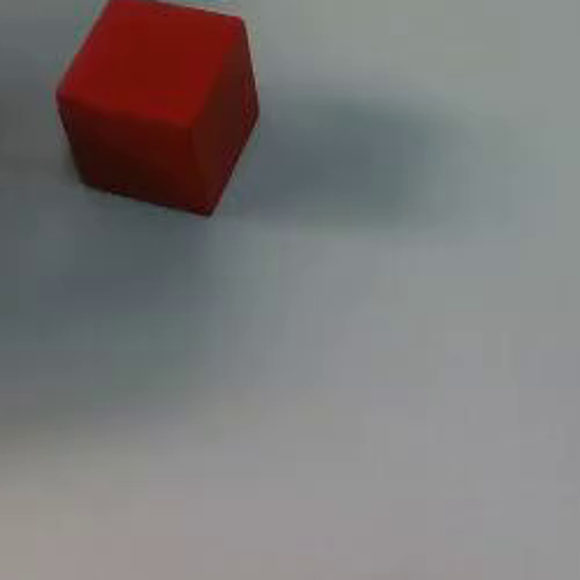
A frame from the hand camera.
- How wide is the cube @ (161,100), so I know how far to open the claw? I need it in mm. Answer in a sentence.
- The real width of the cube @ (161,100) is roughly 72 millimeters.
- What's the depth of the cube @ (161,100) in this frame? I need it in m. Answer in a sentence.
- The cube @ (161,100) has a depth from the camera of 0.456 meters.
